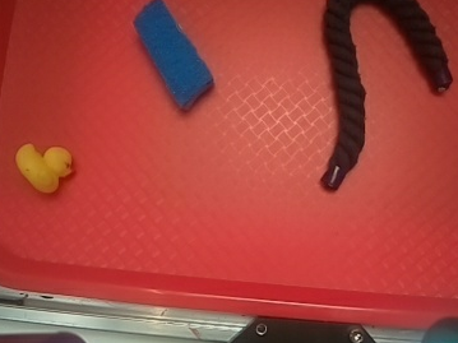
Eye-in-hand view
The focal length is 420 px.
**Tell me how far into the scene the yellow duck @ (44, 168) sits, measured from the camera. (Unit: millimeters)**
266mm

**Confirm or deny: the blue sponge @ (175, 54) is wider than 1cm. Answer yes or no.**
Yes

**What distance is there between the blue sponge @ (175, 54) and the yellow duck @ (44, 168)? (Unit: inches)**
4.4in

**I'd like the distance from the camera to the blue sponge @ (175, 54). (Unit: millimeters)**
270mm

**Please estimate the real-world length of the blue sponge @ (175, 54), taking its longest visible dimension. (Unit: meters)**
0.073m

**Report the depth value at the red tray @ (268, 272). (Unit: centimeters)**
28.2cm

